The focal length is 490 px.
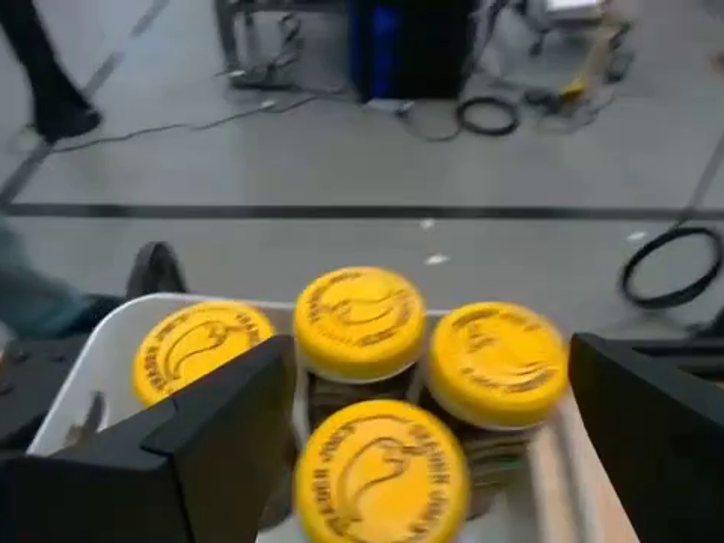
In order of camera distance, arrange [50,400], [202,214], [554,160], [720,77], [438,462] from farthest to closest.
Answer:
[720,77] > [554,160] > [202,214] > [50,400] > [438,462]

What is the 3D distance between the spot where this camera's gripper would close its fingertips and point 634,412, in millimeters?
43

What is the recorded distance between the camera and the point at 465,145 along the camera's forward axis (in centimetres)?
198.4

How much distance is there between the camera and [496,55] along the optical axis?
261.1 centimetres

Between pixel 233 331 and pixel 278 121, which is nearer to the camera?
pixel 233 331

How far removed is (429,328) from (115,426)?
0.139 m

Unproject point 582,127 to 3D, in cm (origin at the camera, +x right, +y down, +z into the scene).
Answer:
(98.6, -64.3, 213.5)

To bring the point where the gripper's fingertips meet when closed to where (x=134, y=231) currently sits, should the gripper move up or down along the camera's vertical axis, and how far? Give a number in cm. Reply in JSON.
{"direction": "up", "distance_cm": 14.5}

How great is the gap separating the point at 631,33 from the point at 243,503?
3.560 metres

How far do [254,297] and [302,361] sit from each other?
1.241 metres

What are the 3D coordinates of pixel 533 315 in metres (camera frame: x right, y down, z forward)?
(0.065, 0.017, 0.181)

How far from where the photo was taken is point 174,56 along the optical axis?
7.998 feet

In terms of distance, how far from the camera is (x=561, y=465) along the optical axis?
0.606ft

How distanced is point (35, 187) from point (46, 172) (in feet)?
0.275

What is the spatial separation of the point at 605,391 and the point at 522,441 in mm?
100

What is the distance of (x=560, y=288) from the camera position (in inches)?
57.49

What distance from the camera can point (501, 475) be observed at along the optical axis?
0.202m

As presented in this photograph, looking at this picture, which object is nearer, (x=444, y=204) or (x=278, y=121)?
(x=444, y=204)

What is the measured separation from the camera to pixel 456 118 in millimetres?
2127

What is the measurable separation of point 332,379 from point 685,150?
7.847 feet

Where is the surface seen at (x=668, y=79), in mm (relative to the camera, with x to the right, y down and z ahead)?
(1616, -1013, 2492)

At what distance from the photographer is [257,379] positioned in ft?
0.282

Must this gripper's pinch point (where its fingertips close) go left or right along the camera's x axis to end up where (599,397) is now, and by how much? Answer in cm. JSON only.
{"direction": "right", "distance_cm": 3.0}

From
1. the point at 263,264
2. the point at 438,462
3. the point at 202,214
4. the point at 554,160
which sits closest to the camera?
the point at 438,462

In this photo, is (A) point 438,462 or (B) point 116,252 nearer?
(A) point 438,462

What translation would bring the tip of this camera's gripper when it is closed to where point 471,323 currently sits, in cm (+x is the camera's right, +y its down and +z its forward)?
(2.6, -0.1, 7.0)

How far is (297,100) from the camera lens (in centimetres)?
216.8
